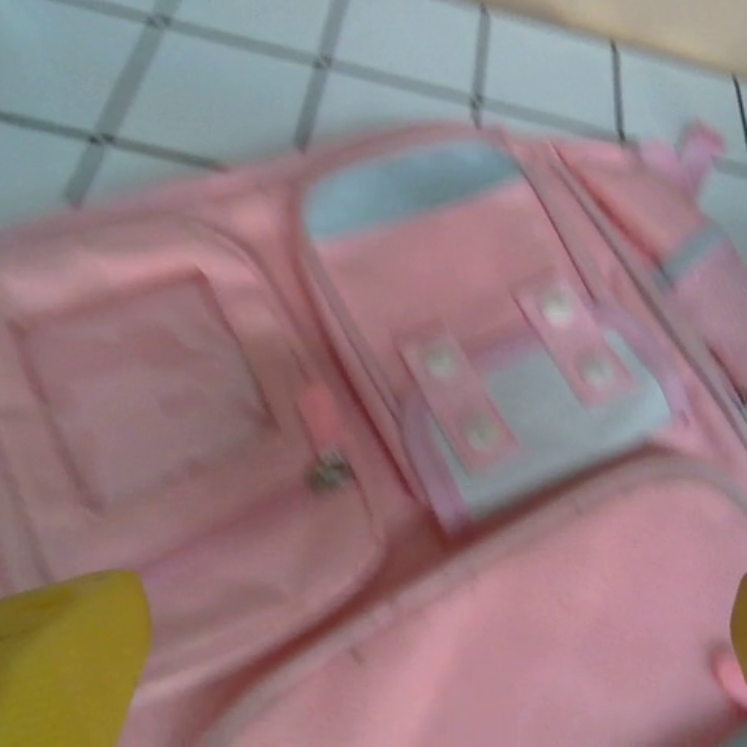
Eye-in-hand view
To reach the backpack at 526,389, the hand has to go right.
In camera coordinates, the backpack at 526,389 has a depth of 9.9 inches.
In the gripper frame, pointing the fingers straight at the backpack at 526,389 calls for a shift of 1.5 inches to the right and 1.7 inches down.
